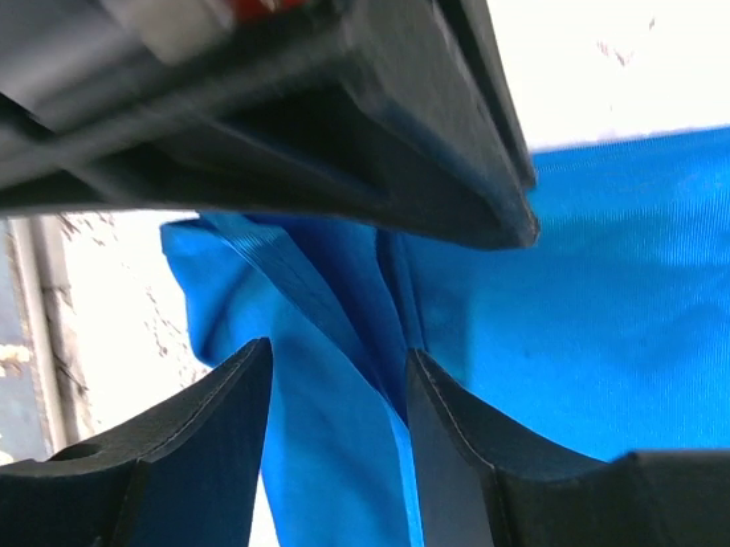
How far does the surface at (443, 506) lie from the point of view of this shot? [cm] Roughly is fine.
About 8 centimeters.
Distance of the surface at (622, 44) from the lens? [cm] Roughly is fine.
About 14 centimeters.
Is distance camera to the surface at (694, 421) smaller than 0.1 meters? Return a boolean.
False
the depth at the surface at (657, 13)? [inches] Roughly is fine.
About 5 inches.
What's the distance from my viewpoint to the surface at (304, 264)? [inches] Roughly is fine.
About 6 inches.
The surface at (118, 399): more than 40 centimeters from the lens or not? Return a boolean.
False
